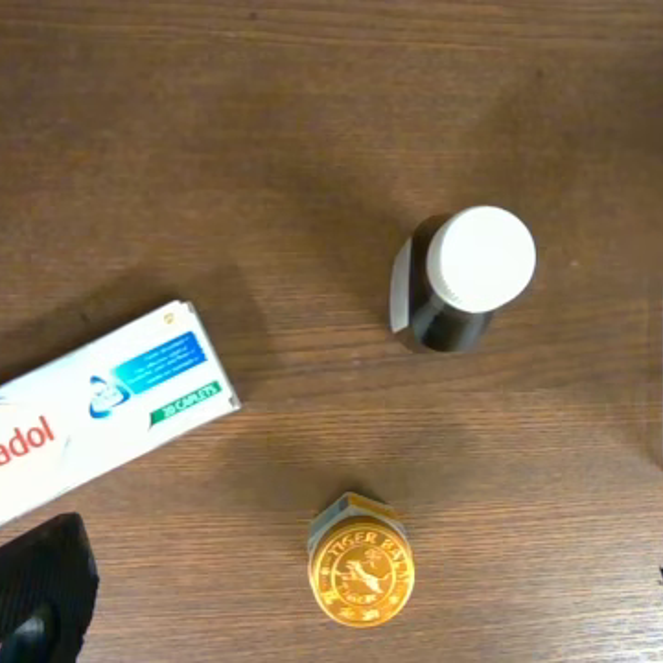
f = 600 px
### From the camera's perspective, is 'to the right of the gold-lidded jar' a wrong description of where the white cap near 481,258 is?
No

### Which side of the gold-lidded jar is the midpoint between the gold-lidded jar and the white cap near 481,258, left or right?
Right

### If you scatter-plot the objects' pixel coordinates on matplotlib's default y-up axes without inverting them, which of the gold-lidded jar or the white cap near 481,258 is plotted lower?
The white cap

